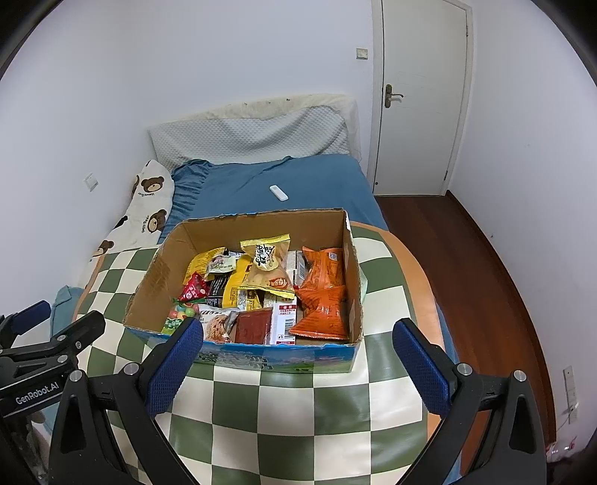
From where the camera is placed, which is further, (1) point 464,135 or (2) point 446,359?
(1) point 464,135

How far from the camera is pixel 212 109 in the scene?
1.231 metres

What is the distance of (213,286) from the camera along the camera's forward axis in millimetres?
371

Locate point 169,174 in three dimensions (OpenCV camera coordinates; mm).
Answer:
(-810, -500, 1282)

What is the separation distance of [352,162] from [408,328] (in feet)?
4.750

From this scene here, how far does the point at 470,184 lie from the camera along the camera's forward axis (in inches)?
57.04

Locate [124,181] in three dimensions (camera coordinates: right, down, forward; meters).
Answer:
(-1.020, -0.424, 1.065)

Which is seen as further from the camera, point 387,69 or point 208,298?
point 387,69

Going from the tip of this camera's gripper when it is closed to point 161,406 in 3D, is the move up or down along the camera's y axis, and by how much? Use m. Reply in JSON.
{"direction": "down", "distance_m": 0.021}

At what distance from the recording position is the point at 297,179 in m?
1.260

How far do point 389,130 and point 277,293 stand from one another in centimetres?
160.5

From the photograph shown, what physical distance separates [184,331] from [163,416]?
0.314 m

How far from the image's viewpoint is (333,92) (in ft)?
3.976

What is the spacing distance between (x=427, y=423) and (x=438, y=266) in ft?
4.477

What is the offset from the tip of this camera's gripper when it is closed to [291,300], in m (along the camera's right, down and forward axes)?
(-0.005, 0.037, 0.213)

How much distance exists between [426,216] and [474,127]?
88.9cm

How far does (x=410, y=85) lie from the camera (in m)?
1.128

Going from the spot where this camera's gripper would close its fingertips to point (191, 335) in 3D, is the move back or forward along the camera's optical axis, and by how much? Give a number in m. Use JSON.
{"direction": "back", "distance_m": 0.034}

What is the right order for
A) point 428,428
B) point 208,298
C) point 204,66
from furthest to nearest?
point 204,66 → point 208,298 → point 428,428

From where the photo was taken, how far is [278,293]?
0.328m

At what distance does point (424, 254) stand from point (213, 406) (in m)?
1.524

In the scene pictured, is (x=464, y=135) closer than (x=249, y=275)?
No

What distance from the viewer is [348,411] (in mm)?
242

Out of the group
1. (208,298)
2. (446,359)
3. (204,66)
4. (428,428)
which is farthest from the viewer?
(204,66)

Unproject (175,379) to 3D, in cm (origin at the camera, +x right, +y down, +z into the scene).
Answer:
(-4.9, 5.2, 7.5)

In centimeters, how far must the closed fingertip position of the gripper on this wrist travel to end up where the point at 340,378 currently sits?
20.4

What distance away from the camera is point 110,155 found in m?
0.912
